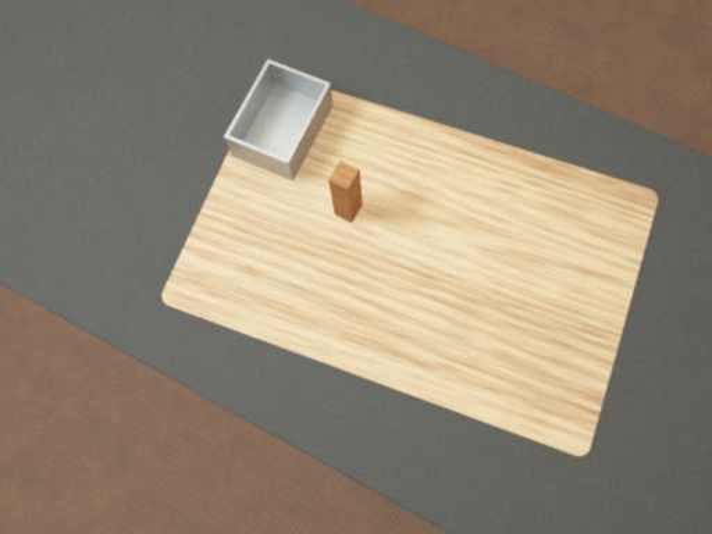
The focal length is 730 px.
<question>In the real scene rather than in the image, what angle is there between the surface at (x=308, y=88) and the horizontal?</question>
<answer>89 deg</answer>
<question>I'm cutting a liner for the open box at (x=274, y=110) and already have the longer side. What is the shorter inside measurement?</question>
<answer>0.078 m</answer>
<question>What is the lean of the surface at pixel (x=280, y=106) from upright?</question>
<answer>90 deg</answer>
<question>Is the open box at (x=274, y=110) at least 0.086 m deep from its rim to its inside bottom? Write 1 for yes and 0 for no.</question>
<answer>0</answer>
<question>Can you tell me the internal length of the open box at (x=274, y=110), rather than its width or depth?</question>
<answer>0.109 m</answer>
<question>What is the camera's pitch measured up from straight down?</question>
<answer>18 deg</answer>
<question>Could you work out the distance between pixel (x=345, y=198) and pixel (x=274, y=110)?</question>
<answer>0.194 m</answer>
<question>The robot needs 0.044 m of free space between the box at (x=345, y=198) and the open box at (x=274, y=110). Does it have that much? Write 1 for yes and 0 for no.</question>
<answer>1</answer>
